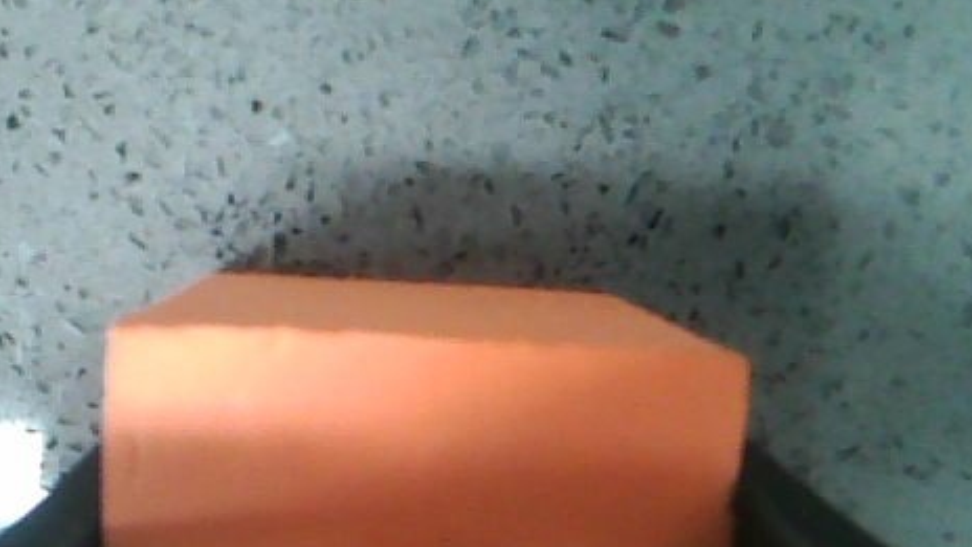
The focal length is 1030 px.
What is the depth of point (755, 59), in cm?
15.7
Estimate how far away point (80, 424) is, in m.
0.15
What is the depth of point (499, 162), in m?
0.15
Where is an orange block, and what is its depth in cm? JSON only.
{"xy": [401, 506], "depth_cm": 9.3}
